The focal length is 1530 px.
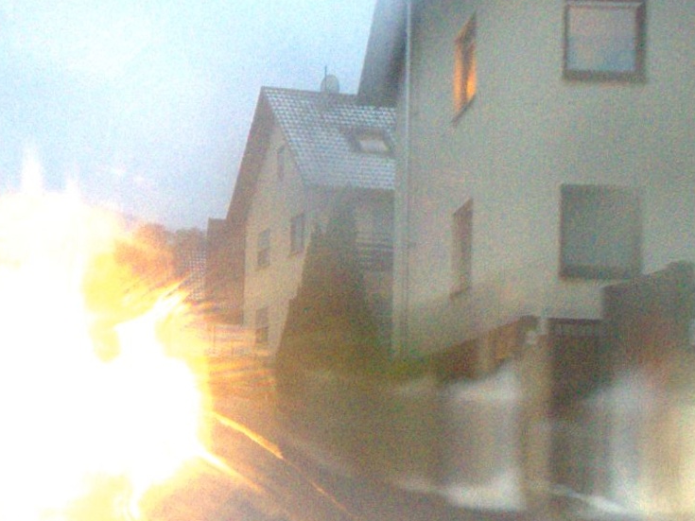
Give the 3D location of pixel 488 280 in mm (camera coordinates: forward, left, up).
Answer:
(22722, -2042, -278)

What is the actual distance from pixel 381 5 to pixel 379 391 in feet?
28.2

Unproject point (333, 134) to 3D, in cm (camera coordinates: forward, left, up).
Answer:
(5404, 51, 421)

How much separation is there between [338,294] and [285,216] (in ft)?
36.6

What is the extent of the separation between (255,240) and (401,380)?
36325mm

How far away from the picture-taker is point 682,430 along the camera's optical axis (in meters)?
13.6

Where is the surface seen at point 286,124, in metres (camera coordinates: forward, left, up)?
(53.94, 2.17, 4.54)

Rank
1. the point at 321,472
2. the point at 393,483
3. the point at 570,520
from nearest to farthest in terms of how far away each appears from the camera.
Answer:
1. the point at 570,520
2. the point at 393,483
3. the point at 321,472

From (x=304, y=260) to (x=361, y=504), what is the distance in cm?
3901

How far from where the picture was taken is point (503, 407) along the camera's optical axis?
68.7 ft

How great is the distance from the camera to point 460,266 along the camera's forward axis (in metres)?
25.5

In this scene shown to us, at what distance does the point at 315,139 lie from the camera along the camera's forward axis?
53.4 meters

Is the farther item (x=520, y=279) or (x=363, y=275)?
(x=363, y=275)

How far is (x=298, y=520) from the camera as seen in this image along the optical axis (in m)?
12.9

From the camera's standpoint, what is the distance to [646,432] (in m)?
14.6

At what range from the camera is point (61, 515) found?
1341cm

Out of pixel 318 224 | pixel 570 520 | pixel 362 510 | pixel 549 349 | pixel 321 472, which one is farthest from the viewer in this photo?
pixel 318 224

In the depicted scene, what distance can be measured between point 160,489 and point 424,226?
13.9 meters

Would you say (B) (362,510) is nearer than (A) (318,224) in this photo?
Yes

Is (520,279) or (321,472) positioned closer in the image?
(321,472)

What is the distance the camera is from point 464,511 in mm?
13601

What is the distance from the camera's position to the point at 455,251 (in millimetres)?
25513

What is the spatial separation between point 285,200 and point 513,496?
138 ft
